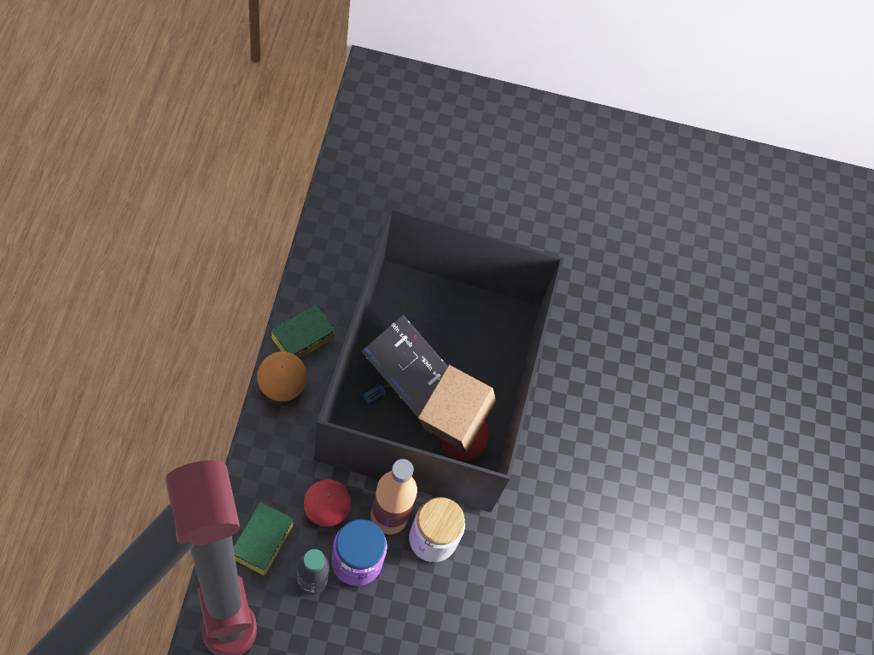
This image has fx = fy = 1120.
Which is farther out, the sponge at (304, 333) or point (100, 91)?
point (100, 91)
If you stretched a string from the box at (457, 408) straight to the screwdriver at (374, 393), how long would it be?
20 centimetres
what depth is point (383, 285) at
198 centimetres
Find the real distance, not the image one, between the sponge at (304, 333) and point (709, 391).
71 centimetres
Along the viewing direction, how far away is the screwdriver at (374, 393)?
186 centimetres
Is the box at (457, 408) more distant from the camera than 200 centimetres?
no
